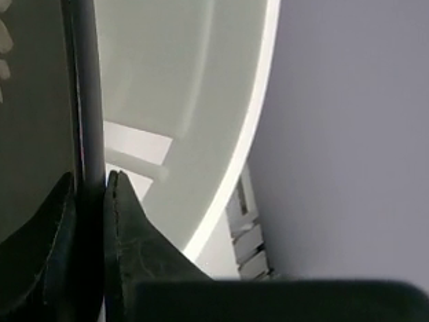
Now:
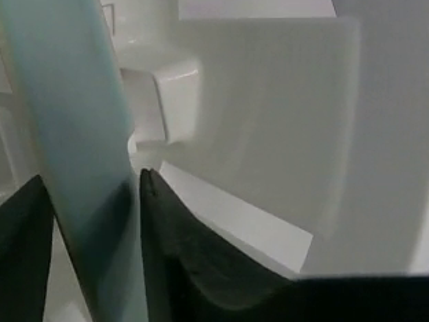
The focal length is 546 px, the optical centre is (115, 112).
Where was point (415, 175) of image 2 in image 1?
[240, 97]
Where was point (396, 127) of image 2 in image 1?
[230, 66]
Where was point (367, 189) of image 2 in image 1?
[209, 111]
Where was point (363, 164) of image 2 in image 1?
[207, 95]
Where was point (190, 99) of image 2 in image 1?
hidden
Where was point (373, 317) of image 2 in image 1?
on the gripper
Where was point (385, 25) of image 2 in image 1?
out of view
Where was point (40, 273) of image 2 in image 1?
on the gripper
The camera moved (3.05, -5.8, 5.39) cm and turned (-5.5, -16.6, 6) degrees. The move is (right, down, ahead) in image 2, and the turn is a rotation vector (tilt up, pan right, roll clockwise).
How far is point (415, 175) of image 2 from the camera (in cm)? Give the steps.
Match in image 1: (240, 97)
Lens distortion: small
Corrected for the turn = (240, 97) rotated by (5.5, 16.6, -6) degrees = (420, 15)
Disparity in y = 15 - 175 = -160 px
Pixels from centre = 15 - 112 = -97 px
Depth = (focal length * move down - pixels from centre * move ahead) / disparity = (546 * (-5.8) - (-97) * 5.39) / (-160) = (-3166.8 - (-522.83)) / (-160) = -2643.97 / (-160) = 16.5 cm
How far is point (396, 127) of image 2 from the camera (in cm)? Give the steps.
Match in image 1: (230, 66)
Lens distortion: small
Corrected for the turn = (230, 66) rotated by (5.5, 16.6, -6) degrees = (405, -18)
Disparity in y = -18 - 127 = -145 px
Pixels from centre = -18 - 112 = -130 px
Depth = (focal length * move down - pixels from centre * move ahead) / disparity = (546 * (-5.8) - (-130) * 5.39) / (-145) = (-3166.8 - (-700.7)) / (-145) = -2466.1 / (-145) = 17.0 cm
